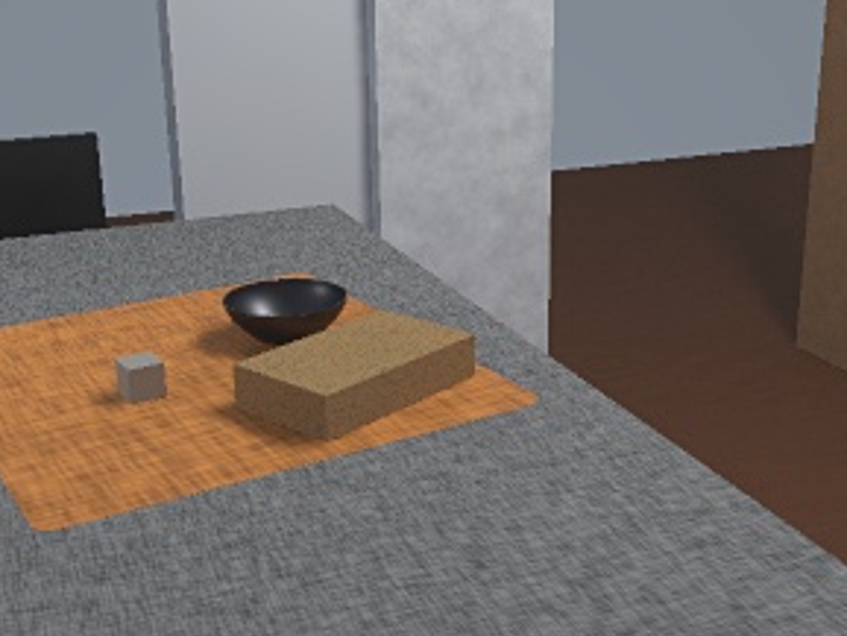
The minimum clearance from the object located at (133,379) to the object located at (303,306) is 8.5 centimetres.
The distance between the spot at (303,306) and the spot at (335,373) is 20.8 centimetres.
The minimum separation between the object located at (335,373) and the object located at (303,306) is 3.4 centimetres.
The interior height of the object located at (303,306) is 2.6 centimetres.
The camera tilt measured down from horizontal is 19 deg.
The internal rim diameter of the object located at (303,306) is 9.5 centimetres.
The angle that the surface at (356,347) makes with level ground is 0 deg.
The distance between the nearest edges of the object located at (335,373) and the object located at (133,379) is 5.6 centimetres.
